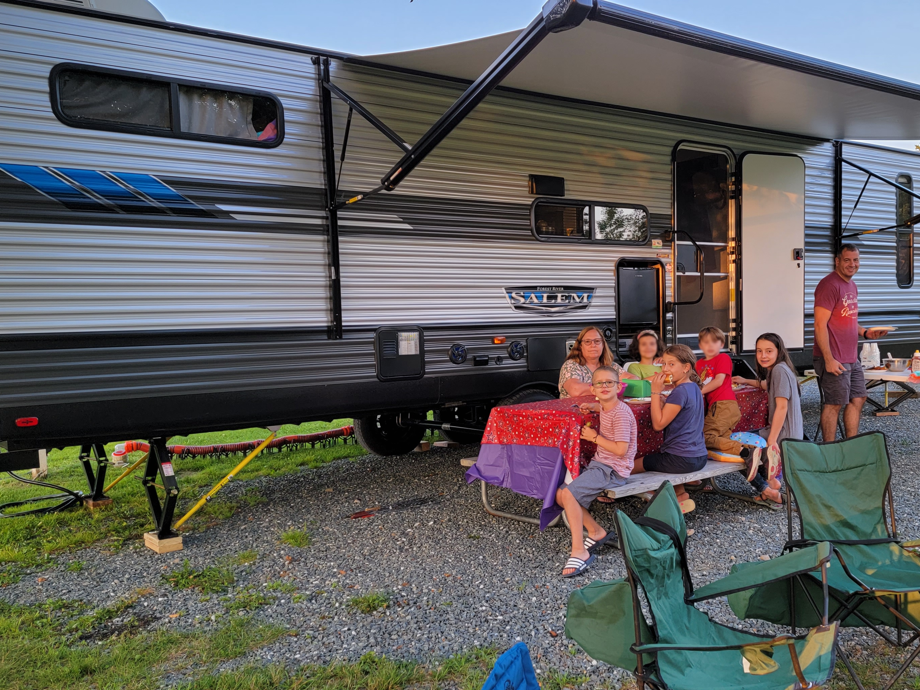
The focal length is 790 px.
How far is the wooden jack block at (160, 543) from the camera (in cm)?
464.1
